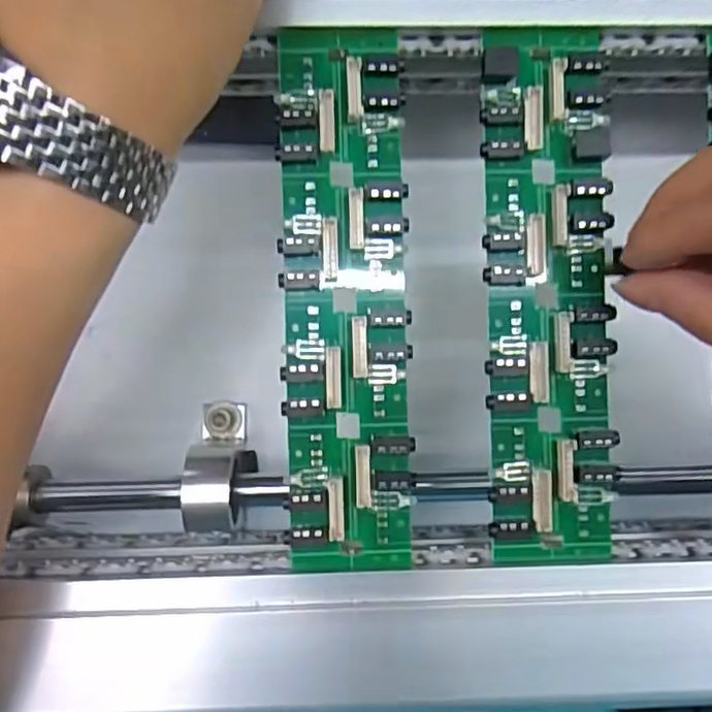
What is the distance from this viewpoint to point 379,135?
0.22 meters

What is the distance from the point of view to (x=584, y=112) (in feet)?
0.73

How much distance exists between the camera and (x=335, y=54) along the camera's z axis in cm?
22.5

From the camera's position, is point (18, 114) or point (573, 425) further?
point (573, 425)

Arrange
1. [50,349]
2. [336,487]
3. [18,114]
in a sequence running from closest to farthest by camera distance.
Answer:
[18,114]
[50,349]
[336,487]

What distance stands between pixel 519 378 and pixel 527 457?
0.03 m

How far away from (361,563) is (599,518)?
0.08m

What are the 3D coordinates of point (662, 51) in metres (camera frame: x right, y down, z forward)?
(0.111, -0.110, 0.231)

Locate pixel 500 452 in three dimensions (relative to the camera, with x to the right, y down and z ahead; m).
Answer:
(0.051, 0.034, 0.224)

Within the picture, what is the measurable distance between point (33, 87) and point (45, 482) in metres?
0.20

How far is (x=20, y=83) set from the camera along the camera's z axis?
0.467ft

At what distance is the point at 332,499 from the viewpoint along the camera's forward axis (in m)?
0.22

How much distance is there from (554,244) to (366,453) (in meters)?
0.10

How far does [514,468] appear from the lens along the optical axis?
22.2 centimetres

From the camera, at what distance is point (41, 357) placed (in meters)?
0.17

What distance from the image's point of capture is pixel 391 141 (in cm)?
22.3

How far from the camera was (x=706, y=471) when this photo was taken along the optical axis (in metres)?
0.23

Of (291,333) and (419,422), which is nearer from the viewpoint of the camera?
(291,333)

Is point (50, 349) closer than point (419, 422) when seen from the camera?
Yes

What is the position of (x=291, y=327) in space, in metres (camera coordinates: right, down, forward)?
(-0.022, -0.010, 0.222)

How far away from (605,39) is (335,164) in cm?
10.7

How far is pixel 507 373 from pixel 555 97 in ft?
0.32

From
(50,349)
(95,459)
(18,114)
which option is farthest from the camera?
(95,459)
